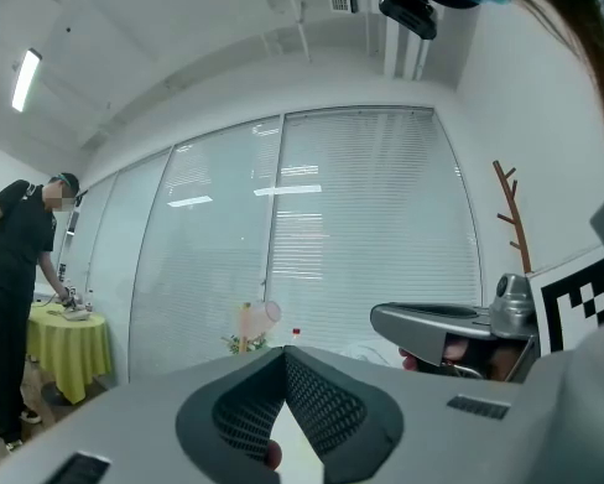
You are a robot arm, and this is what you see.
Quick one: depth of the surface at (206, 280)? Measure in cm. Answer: approx. 95.8 cm
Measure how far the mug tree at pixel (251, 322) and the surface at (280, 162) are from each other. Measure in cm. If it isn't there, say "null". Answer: approx. 94.7 cm
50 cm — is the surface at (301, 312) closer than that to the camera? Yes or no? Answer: no
